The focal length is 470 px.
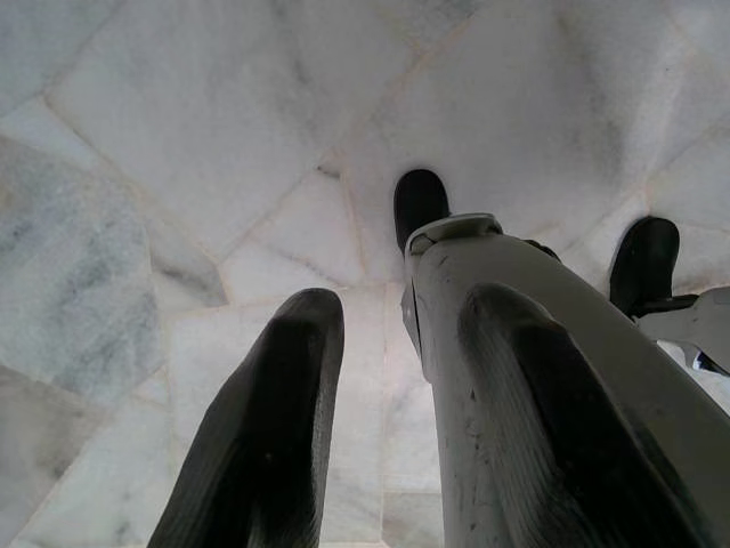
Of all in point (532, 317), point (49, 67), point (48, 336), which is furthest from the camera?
point (48, 336)

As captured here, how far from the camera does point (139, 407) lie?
69.5cm

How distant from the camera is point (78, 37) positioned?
594mm

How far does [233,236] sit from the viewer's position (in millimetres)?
638

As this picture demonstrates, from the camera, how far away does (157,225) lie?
63.9cm

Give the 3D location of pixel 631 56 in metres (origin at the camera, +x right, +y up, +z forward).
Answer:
(0.333, 0.271, 0.580)

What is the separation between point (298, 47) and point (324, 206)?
20.2 centimetres

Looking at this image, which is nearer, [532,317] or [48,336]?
[532,317]

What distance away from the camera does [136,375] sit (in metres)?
0.685

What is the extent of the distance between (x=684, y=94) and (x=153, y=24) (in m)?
0.682

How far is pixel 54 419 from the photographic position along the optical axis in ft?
2.318

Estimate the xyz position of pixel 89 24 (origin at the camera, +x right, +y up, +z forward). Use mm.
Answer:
(-355, 316, 590)

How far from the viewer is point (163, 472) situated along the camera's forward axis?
2.341 ft

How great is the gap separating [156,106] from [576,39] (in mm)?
544

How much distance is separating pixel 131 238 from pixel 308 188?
0.258 metres

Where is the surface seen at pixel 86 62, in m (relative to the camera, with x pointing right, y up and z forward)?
(-0.365, 0.272, 0.600)

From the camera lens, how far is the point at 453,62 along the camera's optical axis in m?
0.583

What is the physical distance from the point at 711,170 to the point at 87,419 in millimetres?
952

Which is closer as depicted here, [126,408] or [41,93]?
[41,93]

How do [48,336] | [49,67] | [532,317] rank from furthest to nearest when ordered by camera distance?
[48,336] > [49,67] > [532,317]

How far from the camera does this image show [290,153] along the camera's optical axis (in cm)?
61.2

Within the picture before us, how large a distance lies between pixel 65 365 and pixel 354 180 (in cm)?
50.9

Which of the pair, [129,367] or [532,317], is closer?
[532,317]
